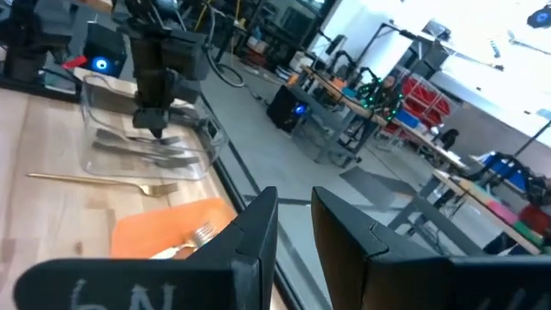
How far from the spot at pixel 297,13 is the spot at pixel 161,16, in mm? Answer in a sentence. The segment joining the spot at pixel 161,16 and the spot at pixel 297,13 has a length of 5169 millimeters.
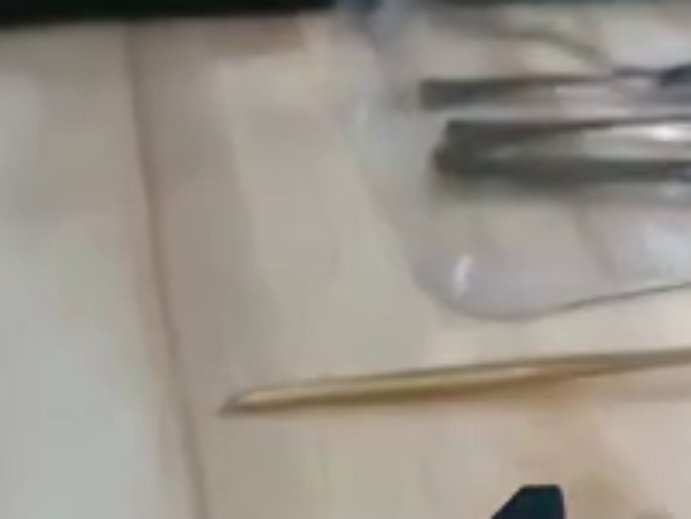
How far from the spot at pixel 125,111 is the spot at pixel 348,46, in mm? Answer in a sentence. The segment joining the spot at pixel 348,46 and the spot at pixel 125,111 has a length of 103 millimeters.
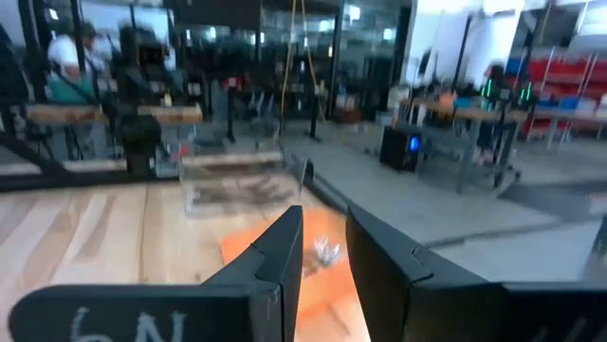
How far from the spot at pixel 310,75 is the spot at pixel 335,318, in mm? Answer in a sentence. The segment joining the spot at pixel 335,318 and the spot at pixel 310,75 has a length of 4892 millimeters.
